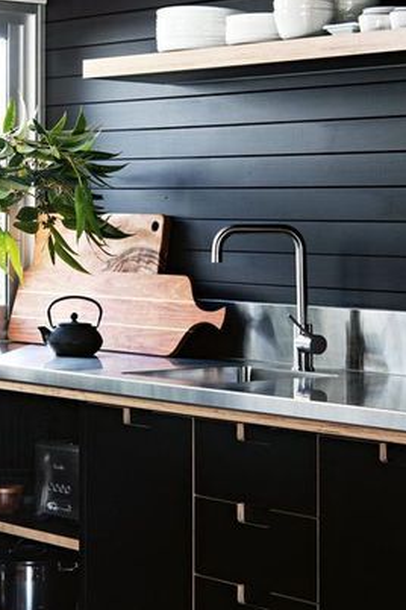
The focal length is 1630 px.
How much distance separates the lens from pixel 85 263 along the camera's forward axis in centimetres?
510

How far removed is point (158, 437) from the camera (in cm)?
398

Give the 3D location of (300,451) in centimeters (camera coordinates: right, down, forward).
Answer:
(21, 31, 357)

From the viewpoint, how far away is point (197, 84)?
4859 millimetres

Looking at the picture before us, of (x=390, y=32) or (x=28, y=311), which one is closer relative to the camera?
(x=390, y=32)

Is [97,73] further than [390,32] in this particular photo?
Yes

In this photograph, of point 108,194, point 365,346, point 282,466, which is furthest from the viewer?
point 108,194

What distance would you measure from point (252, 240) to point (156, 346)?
0.41m

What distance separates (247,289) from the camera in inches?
186

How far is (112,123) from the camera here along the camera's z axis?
205 inches

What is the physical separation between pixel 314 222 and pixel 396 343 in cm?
48

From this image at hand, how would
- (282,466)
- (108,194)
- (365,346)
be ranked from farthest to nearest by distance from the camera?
(108,194) > (365,346) > (282,466)

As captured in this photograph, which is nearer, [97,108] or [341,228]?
[341,228]

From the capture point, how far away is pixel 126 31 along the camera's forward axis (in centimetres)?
515

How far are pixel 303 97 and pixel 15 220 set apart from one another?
101 cm

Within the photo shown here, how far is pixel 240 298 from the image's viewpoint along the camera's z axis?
4.75 meters

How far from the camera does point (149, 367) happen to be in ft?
14.3

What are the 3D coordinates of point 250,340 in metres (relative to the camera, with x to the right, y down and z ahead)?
(0.14, 0.10, 4.65)

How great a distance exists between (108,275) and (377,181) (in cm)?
105

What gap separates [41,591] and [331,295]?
1156 mm

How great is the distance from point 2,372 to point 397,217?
1.14m

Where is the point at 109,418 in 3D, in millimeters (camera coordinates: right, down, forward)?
(-233, 282, 4137)

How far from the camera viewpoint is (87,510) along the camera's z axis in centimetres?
422
